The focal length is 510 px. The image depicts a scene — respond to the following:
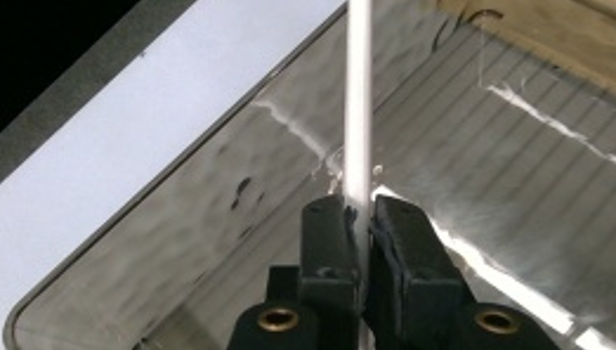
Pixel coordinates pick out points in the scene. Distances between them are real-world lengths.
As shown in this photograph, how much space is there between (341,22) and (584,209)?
12.8 centimetres

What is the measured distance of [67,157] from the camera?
29.7 cm

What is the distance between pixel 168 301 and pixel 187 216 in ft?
0.170

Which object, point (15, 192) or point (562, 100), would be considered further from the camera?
point (15, 192)

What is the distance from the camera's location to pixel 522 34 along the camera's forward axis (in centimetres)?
26.0

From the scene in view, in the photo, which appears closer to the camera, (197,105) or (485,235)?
(485,235)

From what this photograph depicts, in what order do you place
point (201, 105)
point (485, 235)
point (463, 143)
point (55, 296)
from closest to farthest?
point (55, 296) → point (485, 235) → point (463, 143) → point (201, 105)

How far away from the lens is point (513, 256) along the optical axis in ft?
0.702

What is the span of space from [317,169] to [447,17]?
0.331 ft

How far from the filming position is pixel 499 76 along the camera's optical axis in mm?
253

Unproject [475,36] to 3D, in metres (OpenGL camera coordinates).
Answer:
(0.086, 0.071, -0.267)

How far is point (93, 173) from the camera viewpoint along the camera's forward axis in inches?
11.32

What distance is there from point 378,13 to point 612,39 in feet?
0.351

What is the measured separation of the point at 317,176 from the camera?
0.252 meters

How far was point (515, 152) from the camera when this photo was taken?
0.234 metres

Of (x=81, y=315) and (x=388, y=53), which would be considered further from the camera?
(x=388, y=53)

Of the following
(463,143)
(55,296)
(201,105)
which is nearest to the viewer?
(55,296)

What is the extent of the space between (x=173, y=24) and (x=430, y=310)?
293mm

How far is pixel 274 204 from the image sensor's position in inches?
9.75

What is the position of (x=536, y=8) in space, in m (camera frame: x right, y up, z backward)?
(0.111, 0.081, -0.252)

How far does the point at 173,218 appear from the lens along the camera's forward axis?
201mm

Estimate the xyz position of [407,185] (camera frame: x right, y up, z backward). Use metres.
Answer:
(0.046, -0.005, -0.239)

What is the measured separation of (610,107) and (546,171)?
43 millimetres
